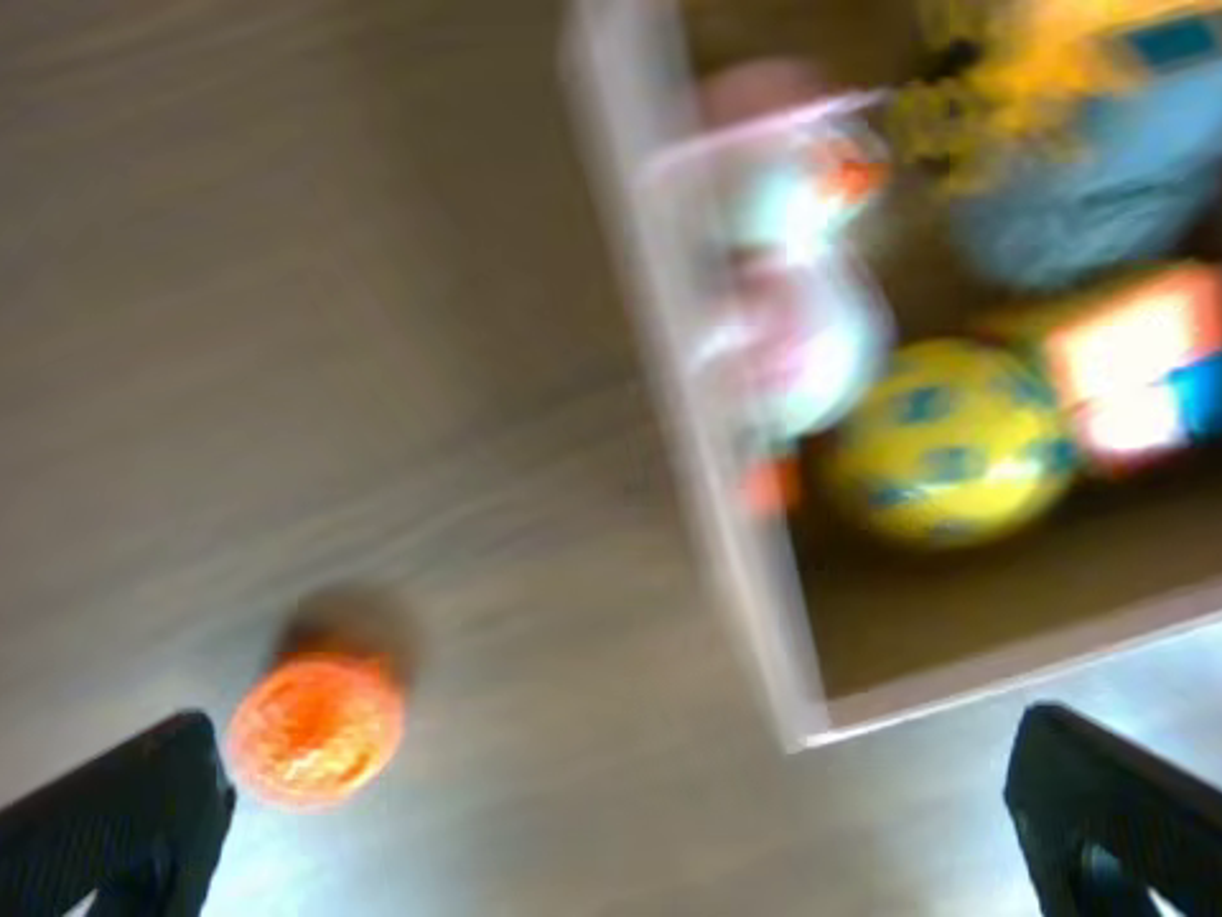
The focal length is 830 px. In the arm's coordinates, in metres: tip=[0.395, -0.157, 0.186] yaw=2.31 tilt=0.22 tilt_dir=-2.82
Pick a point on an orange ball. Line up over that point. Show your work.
Orange ball: pixel (319, 727)
Where the gripper would land: (575, 412)
Error right in the image ≈ -0.089 m
Error up in the image ≈ -0.103 m
Image right, in the arm's axes = (cos(yaw), sin(yaw)) = (cos(2.31), sin(2.31)) = (-0.674, 0.739)
Image up, in the arm's axes = (-sin(yaw), cos(yaw)) = (-0.739, -0.674)
Move = error right × image right + error up × image up = -0.089 × (-0.674, 0.739) + (-0.103) × (-0.739, -0.674) = (0.136, 0.004) m
New position = tip + move = (0.395, -0.157) + (0.136, 0.004) = (0.531, -0.153) m
Length of the move = √(0.136² + 0.004²) = 0.136 m
Lined up before moving (within 0.02 m)? 0.136 ≥ 0.02, so no
